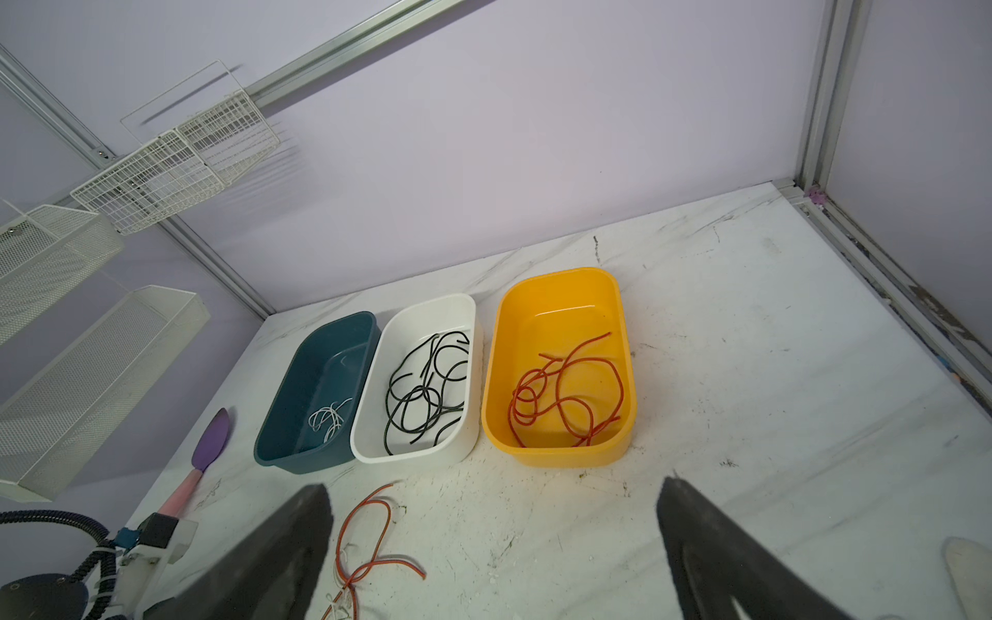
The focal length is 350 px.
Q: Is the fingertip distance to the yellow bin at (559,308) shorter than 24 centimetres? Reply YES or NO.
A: NO
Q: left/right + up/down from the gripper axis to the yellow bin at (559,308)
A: 11.0 centimetres right, 16.0 centimetres down
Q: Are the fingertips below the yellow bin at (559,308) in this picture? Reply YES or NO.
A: YES
